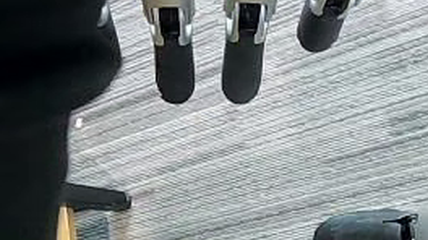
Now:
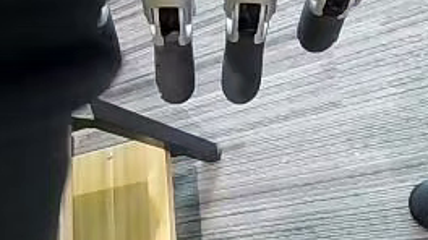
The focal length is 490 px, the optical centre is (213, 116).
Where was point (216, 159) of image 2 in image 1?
[126, 208]
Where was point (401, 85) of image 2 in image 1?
[299, 125]
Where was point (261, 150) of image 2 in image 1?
[171, 195]
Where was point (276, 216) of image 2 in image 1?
out of view
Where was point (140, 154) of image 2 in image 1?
hidden
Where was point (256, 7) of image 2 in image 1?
on the gripper
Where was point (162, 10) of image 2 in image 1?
on the gripper
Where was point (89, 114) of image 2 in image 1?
out of view
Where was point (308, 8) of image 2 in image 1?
on the gripper
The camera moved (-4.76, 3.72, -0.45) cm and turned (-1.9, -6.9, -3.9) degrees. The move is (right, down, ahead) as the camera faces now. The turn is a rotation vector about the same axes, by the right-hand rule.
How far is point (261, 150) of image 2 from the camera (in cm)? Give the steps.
In image 1: (171, 195)
Lens distortion: small
Corrected for the turn = (171, 195) rotated by (1.9, 6.9, 3.9) degrees = (225, 177)
Shift in x = 225 - 261 = -36 px
Pixels from centre = 225 - 213 = 12 px
Depth = (focal length * move right - pixels from centre * move ahead) / shift = (490 * (-4.76) - 12 * (-0.45)) / (-36) = (-2332.4 - (-5.4)) / (-36) = -2327 / (-36) = 64.6 cm
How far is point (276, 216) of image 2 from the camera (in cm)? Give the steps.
In image 1: out of view, so can't triangulate
Depth ≈ 62.5 cm
